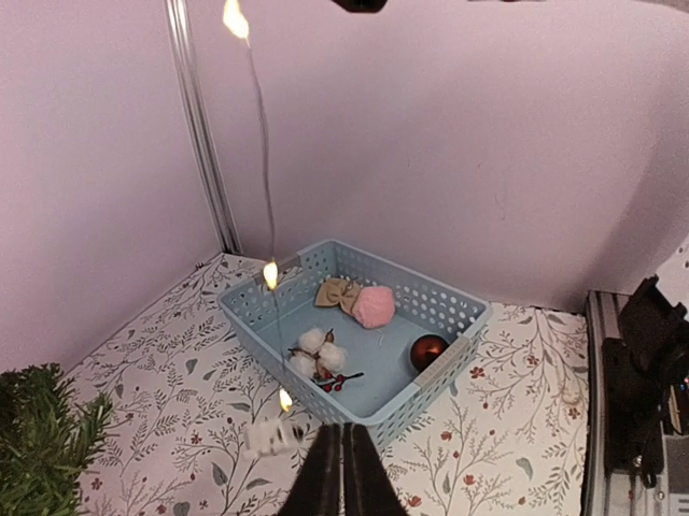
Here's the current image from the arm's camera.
Depth-wise, the spot at (432, 118) exceeds the spot at (628, 335) by 21.7 centimetres.
Looking through the camera, the spot at (466, 129) is about 47.9 centimetres away.
The spot at (220, 79) is at a depth of 62.2 centimetres.
The camera is separated from the spot at (238, 380) by 44.8 centimetres.
